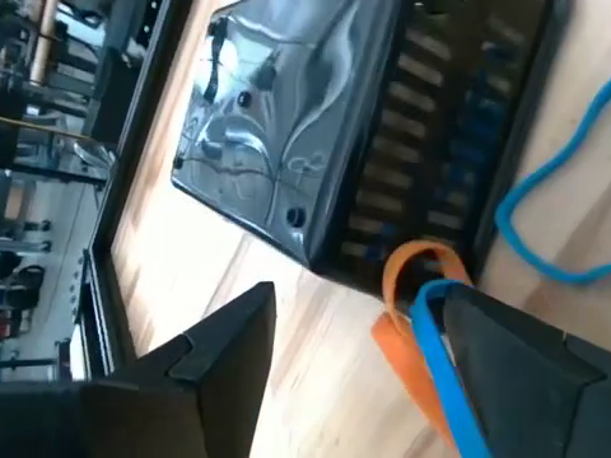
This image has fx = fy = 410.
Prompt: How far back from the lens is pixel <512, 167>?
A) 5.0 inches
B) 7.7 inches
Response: A)

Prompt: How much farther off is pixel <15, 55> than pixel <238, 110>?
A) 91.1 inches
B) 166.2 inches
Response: A)

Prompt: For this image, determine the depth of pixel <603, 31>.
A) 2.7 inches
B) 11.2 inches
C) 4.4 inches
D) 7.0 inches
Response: C)

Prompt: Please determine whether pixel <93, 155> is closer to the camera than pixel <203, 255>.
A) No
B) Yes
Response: A)

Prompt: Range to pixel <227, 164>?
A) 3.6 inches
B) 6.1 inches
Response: B)

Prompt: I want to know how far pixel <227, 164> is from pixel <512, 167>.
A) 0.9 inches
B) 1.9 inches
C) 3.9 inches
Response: C)

